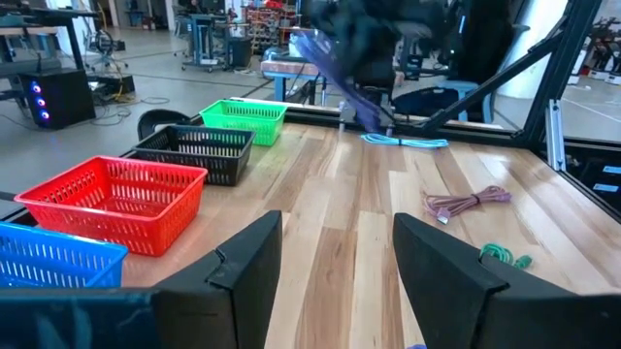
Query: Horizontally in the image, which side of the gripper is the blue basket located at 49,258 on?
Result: Left
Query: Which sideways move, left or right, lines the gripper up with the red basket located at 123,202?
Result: Left
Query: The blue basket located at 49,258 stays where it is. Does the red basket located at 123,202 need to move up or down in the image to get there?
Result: Down
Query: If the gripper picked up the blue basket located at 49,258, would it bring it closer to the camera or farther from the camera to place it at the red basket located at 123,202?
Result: Farther
